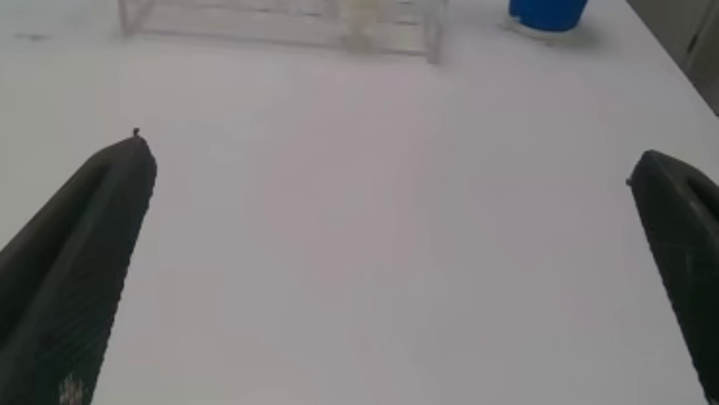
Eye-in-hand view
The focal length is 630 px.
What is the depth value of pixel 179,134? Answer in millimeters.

~376mm

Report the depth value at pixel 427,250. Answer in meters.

~0.324m

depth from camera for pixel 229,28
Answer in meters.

~0.477m

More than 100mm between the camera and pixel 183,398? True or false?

true

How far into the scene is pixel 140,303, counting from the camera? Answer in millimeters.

~280mm

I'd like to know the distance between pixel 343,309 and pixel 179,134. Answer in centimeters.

~16.1cm

